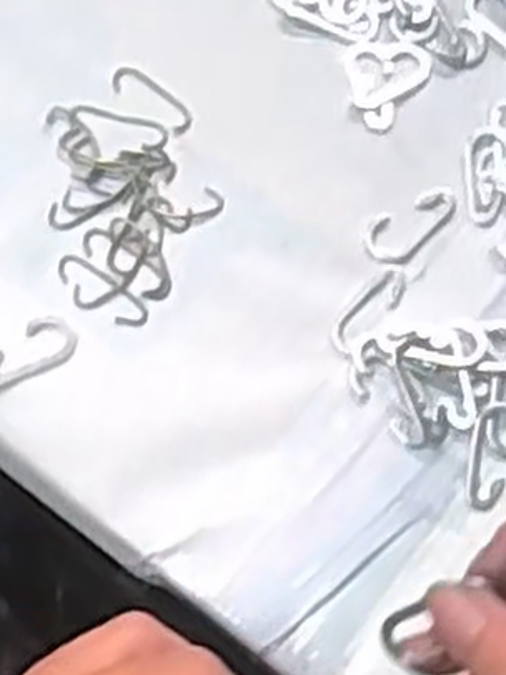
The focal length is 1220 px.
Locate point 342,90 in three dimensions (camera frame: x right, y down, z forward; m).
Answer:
(0.033, -0.092, 0.455)

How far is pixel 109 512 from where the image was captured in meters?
0.402

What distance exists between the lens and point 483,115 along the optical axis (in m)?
0.454

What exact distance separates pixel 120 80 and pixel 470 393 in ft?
0.567

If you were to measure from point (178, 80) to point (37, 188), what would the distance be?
0.068m

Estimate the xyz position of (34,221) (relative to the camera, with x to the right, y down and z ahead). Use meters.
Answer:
(-0.078, -0.041, 0.433)

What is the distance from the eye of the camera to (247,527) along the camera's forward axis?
40.0 centimetres

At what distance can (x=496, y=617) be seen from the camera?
29.3cm

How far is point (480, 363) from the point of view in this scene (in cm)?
41.5

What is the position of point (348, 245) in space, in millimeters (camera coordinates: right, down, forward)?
(34, -33, 434)

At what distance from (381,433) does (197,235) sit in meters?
0.096

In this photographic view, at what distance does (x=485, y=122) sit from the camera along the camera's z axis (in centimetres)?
45.3

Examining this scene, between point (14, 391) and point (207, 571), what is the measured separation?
0.089 m

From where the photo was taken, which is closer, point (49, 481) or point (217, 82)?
point (49, 481)

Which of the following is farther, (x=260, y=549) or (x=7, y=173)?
(x=7, y=173)

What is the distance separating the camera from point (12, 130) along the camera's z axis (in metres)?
0.445

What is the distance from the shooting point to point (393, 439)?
16.22 inches

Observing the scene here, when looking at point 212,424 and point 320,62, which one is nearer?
point 212,424

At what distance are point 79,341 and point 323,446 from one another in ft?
0.299

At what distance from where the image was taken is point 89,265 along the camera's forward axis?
42.9cm

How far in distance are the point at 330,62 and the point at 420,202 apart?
0.065 m
